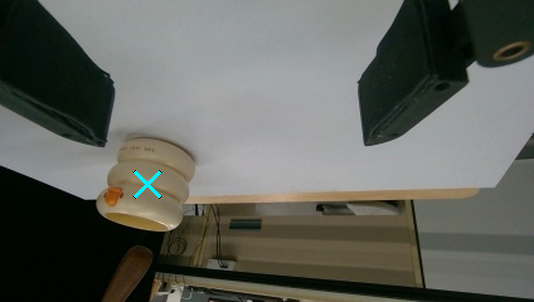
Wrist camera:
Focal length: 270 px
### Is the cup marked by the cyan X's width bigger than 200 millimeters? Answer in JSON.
{"answer": false}

